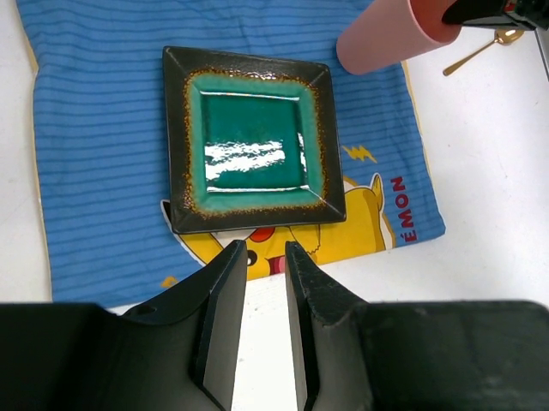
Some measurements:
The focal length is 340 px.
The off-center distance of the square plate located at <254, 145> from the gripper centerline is 0.02 m left.
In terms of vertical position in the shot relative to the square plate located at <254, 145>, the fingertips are further down.
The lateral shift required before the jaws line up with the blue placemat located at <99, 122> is 0.18 m left.
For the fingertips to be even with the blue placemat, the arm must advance 0.21 m.
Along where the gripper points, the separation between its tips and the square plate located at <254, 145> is 0.23 m.
